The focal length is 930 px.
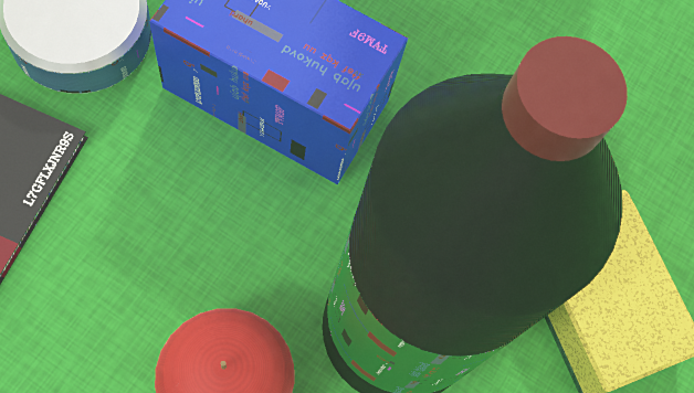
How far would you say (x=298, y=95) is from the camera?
1.603 ft

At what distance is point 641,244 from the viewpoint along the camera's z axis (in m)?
0.525

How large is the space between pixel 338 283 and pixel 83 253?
0.178 metres

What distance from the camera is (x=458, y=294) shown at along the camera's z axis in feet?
0.982

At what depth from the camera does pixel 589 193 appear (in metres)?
0.277

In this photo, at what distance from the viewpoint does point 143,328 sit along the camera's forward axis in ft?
1.710

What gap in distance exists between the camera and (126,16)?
0.546 metres

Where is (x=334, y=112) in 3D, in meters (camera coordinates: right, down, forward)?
(-0.007, -0.044, 0.487)

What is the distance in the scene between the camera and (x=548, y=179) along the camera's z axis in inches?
10.36

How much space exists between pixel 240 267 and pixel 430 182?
10.60 inches

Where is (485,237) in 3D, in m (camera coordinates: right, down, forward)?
(0.042, 0.013, 0.282)

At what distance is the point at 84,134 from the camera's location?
1.795 ft

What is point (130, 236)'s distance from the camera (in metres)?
0.538

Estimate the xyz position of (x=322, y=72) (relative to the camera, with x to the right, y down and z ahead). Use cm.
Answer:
(-1.3, -6.6, 49.4)
